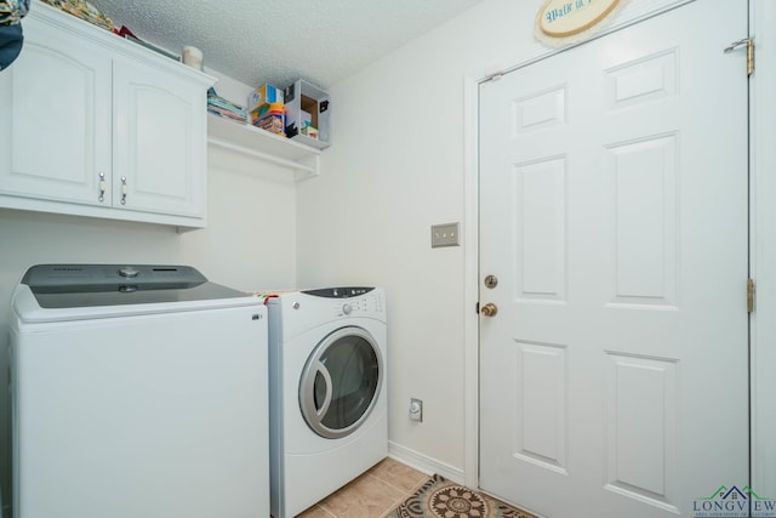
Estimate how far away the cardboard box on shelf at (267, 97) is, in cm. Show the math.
Endpoints: (247, 102), (283, 93)
True size ≈ 24.5 cm
Apparent size = √((283 − 247)² + (102 − 93)²) = 37 px
Focal length ≈ 330 px
Distance = focal length × true size / apparent size = 330 × 24.5 / 37 = 218.5 cm
